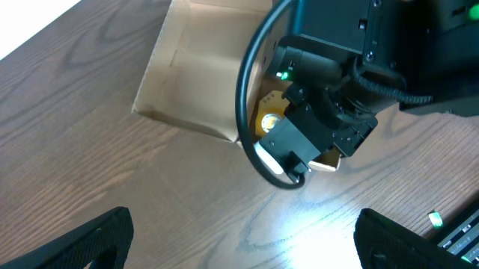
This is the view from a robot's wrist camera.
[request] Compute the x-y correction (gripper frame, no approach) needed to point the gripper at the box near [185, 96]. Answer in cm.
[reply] left by 10.2 centimetres, down by 6.0 centimetres
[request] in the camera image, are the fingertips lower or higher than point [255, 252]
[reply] higher
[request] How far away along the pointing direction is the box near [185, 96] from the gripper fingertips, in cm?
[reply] 35.4 centimetres
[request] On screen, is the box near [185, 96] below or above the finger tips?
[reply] above
